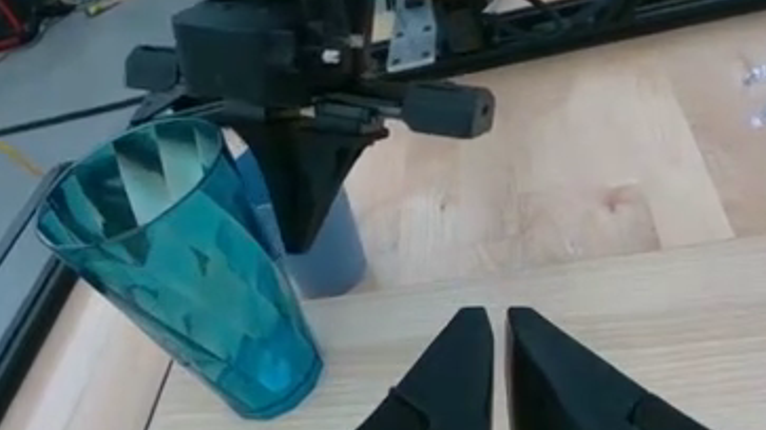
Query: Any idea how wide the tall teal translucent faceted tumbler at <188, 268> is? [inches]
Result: 3.0 inches
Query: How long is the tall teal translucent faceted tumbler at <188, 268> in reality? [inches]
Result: 6.2 inches
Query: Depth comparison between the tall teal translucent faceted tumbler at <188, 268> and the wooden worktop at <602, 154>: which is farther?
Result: The wooden worktop
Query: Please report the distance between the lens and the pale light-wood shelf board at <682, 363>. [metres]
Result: 0.343 metres
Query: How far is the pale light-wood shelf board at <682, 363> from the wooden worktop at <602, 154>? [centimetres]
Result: 23.4 centimetres
